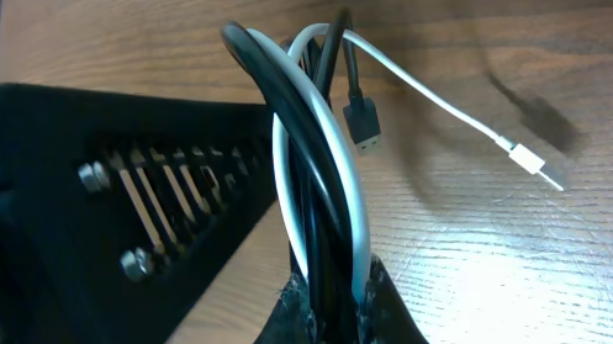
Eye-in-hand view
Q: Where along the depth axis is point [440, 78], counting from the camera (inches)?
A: 8.4
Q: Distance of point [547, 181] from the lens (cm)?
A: 18.8
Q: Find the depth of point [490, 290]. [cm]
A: 21.1
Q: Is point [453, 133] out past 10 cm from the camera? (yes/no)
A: yes
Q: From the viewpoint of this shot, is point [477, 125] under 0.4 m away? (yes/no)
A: yes
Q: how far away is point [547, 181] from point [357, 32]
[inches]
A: 5.3
